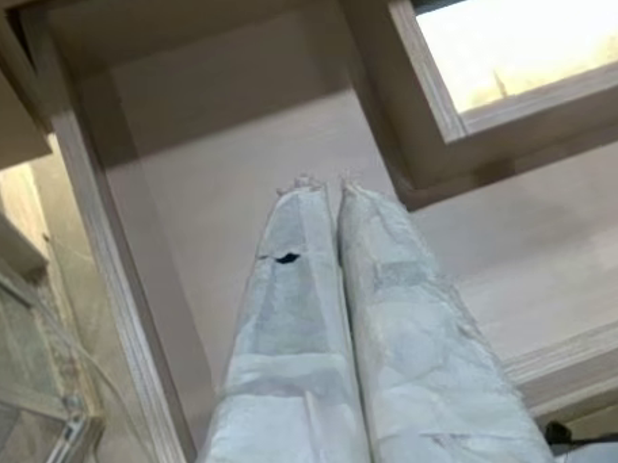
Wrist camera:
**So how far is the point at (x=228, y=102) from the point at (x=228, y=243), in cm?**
About 12 cm

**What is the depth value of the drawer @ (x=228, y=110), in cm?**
About 73 cm

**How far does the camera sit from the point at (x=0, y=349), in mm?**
About 702 mm

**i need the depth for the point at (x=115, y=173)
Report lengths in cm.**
About 71 cm

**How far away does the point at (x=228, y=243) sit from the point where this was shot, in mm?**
About 711 mm

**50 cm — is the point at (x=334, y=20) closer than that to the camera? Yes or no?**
No

